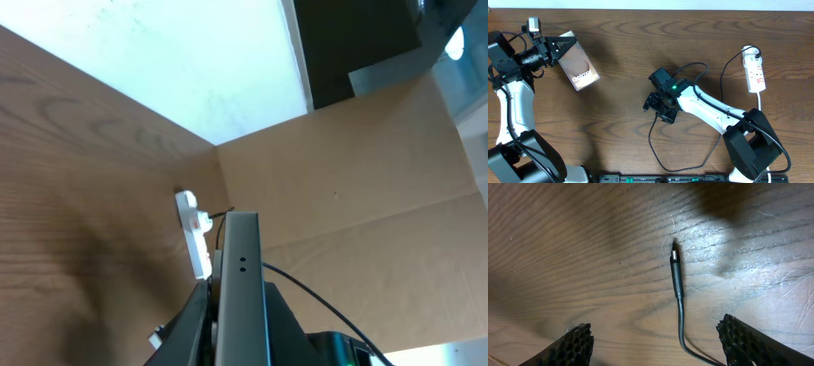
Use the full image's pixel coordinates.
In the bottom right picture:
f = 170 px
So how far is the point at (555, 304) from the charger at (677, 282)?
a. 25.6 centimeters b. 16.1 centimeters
b
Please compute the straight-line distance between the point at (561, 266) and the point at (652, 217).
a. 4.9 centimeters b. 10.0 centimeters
b
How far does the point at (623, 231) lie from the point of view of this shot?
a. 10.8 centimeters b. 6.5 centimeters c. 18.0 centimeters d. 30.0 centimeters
a
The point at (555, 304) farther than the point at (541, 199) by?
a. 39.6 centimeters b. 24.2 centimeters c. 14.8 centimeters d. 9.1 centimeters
d
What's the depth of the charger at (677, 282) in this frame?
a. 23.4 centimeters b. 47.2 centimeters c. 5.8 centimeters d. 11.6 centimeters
d
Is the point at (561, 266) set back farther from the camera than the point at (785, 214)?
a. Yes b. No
a
